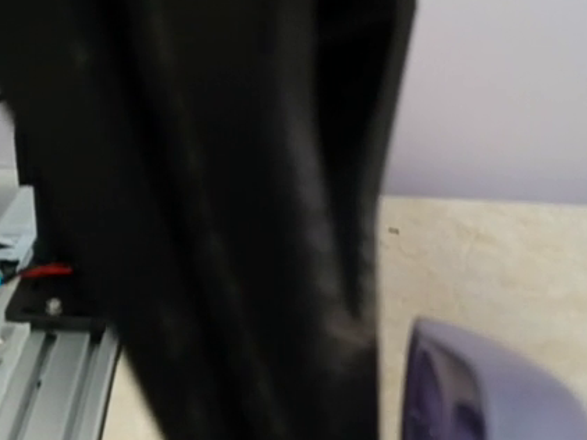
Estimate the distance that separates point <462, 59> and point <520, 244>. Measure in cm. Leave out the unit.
21.2
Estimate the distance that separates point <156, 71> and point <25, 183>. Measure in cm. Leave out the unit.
67.9
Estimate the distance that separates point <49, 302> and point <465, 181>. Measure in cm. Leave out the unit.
49.5
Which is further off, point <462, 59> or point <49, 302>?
point <462, 59>
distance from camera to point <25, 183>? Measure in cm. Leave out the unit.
68.6
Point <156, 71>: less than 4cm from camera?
No
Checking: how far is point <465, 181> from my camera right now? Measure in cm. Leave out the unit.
79.1
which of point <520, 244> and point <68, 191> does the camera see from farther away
point <520, 244>
